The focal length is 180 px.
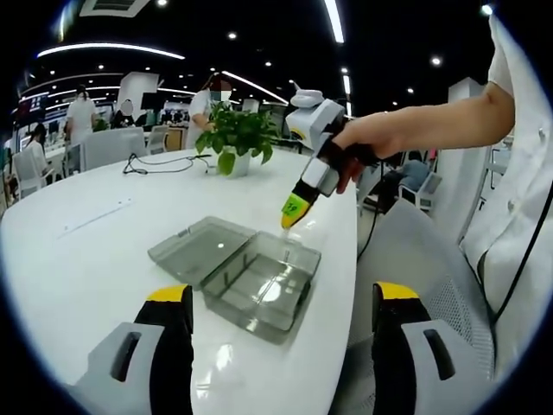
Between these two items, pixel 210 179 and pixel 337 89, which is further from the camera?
pixel 337 89

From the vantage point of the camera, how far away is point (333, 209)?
0.598 meters

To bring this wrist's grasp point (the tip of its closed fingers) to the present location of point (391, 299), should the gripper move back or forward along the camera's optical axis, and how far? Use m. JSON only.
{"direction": "back", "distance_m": 0.037}

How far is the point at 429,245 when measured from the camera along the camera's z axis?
21.6cm

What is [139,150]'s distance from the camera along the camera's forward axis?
34.18 inches

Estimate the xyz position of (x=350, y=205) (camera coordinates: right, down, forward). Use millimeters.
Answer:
(274, -5, 676)

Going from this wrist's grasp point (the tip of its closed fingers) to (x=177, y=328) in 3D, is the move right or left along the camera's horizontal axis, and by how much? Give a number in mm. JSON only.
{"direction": "left", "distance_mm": 46}

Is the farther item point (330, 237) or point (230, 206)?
point (230, 206)

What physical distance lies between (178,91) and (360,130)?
6075 mm

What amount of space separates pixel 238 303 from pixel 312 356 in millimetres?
120

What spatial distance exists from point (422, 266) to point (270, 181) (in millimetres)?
647

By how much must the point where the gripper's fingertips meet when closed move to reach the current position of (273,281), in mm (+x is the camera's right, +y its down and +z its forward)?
(-14, 60, 155)

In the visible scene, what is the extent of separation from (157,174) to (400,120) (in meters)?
0.792

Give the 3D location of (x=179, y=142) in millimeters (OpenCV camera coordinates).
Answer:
(-2645, -1685, 4041)

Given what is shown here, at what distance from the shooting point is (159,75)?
3421mm

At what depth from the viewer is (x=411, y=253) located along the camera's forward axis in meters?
0.244

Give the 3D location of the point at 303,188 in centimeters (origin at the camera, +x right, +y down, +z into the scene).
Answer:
(2.8, -2.2, 21.8)

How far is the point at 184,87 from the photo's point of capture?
4081 mm

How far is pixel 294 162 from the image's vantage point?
1.342 meters

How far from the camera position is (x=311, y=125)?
0.214m

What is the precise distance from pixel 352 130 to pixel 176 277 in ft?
0.959

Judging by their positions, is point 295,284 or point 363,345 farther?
point 295,284

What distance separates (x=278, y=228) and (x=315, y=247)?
9.9 cm

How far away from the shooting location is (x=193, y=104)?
1.281 m

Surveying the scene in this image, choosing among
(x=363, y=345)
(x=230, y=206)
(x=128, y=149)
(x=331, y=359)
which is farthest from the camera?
(x=128, y=149)

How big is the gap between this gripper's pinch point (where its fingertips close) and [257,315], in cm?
12.8

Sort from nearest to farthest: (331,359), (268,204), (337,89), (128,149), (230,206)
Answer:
(331,359) → (230,206) → (268,204) → (128,149) → (337,89)
